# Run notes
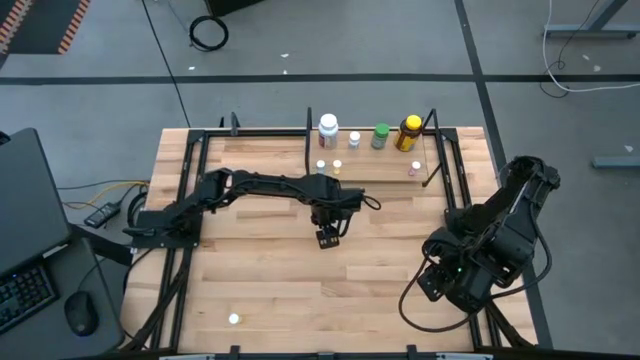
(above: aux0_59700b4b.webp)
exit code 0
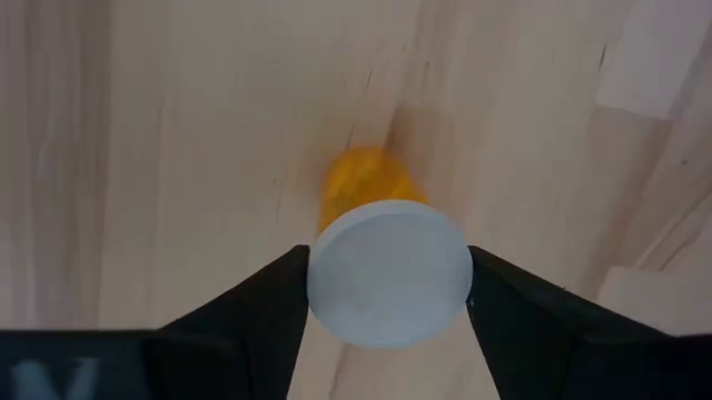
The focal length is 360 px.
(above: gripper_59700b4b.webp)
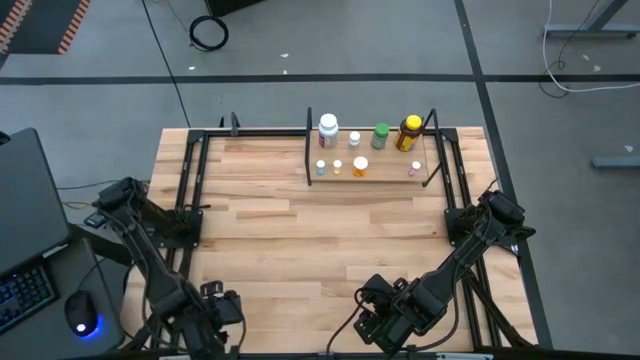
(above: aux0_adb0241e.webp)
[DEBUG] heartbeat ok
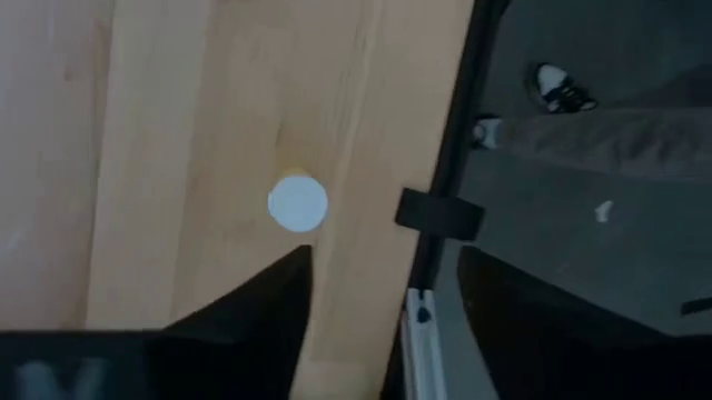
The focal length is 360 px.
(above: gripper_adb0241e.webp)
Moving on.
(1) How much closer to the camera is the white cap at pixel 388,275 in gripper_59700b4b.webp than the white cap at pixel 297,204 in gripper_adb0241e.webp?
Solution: 7.6 centimetres
